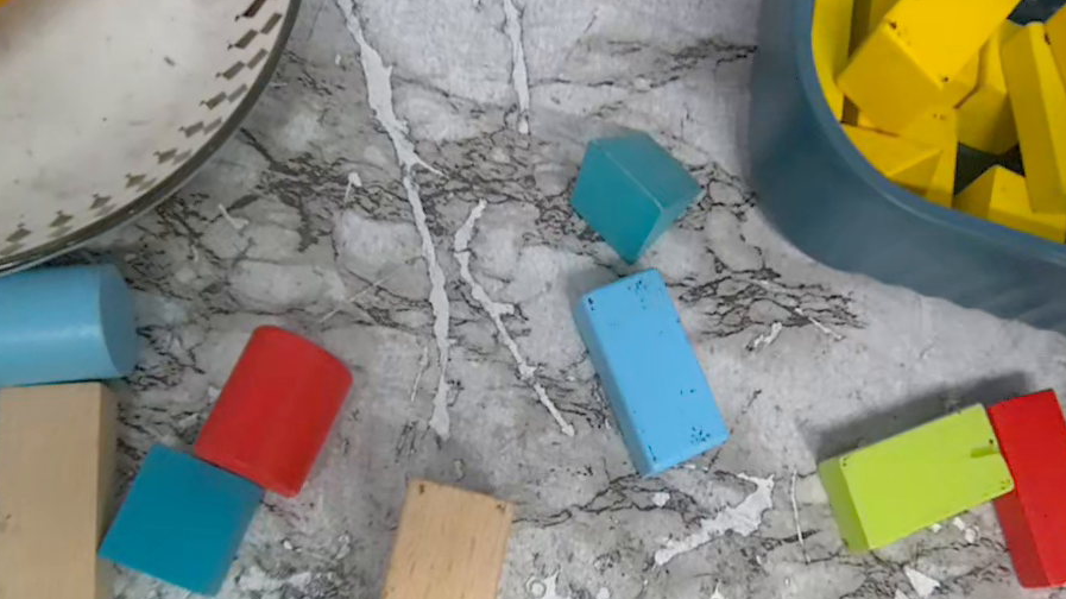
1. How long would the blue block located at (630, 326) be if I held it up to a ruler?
roughly 56 mm
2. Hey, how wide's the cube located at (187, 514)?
roughly 30 mm
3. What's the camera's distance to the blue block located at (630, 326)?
roughly 246 mm
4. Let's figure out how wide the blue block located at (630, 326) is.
roughly 30 mm
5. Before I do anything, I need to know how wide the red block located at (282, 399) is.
roughly 29 mm
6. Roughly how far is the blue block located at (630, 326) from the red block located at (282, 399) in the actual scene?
roughly 103 mm
